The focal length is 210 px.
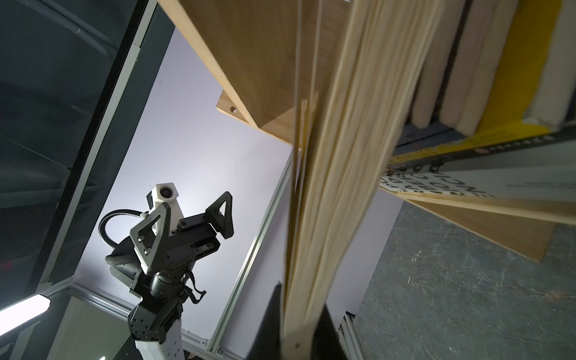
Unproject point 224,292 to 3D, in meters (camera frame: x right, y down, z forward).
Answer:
(-0.218, 0.360, 0.734)

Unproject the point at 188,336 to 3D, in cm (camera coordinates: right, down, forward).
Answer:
(-33.8, 50.1, 73.6)

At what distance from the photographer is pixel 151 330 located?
0.341 metres

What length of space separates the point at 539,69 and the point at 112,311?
1.057 meters

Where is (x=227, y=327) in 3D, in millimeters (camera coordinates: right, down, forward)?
(-208, 477, 742)

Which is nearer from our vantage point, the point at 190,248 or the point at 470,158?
the point at 470,158

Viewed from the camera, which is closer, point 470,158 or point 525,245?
point 470,158

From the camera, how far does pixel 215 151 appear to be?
729mm

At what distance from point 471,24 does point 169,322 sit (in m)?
0.499

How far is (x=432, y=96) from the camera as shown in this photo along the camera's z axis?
95 mm

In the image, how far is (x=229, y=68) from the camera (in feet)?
0.480

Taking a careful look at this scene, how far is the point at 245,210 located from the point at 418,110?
2.210ft

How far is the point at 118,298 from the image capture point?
29.61 inches

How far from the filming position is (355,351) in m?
0.597

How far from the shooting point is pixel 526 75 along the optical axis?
0.252ft

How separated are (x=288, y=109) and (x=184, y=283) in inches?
12.92

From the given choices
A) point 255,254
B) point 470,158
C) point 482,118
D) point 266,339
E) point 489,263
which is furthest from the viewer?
point 255,254

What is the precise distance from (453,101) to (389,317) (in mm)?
582

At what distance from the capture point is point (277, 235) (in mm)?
728

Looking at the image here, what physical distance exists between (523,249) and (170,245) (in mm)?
495

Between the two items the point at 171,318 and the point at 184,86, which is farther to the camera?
the point at 184,86

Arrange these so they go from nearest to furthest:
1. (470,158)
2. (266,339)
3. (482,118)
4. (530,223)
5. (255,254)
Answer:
(266,339) < (482,118) < (470,158) < (530,223) < (255,254)

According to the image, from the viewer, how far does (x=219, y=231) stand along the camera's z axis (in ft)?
1.233
